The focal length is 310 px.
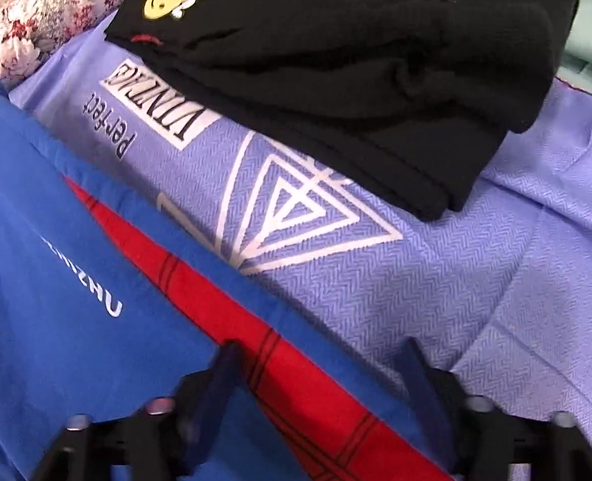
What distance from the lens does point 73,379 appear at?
11.7 centimetres

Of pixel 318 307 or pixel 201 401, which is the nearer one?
pixel 201 401

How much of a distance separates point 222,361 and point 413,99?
128 mm

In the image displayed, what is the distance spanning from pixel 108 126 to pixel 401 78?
8.10 inches

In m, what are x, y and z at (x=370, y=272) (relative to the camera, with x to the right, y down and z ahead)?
(0.033, 0.014, 0.134)

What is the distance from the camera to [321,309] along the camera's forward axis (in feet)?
0.43

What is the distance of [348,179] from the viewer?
0.15 m

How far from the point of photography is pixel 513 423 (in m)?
0.05

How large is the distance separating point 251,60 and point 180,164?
0.07 metres

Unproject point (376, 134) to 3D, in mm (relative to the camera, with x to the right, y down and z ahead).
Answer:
(37, -50, 136)

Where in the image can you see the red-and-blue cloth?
[50, 315]

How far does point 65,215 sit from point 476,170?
21.6 cm

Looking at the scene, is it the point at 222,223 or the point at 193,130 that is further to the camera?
the point at 193,130

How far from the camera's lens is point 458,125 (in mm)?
120

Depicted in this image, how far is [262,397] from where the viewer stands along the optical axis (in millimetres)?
110

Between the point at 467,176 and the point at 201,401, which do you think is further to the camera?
the point at 467,176

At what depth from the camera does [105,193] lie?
0.14 m

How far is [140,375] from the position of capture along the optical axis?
122 mm
